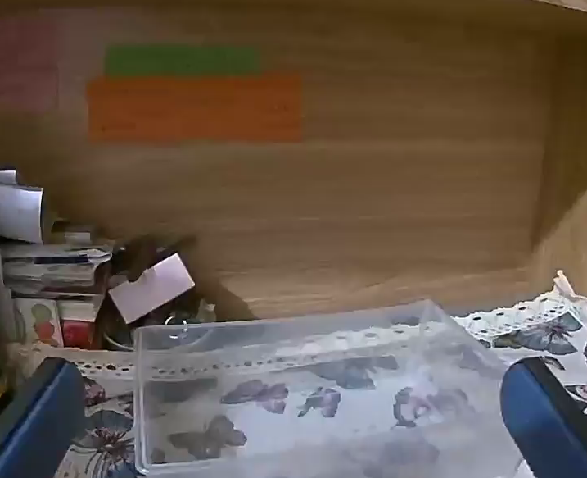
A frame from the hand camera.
Checking the point at column 433, row 240 against the point at column 106, row 166, the one with less depth is the point at column 106, row 166.
Checking the point at column 83, row 147 against the point at column 492, row 374, the one with less depth is the point at column 492, row 374.
The z-distance from the camera to the point at column 230, row 163 is 48.4 centimeters.
The estimated depth of the point at column 196, row 82 from the camera is 45.1 centimeters.
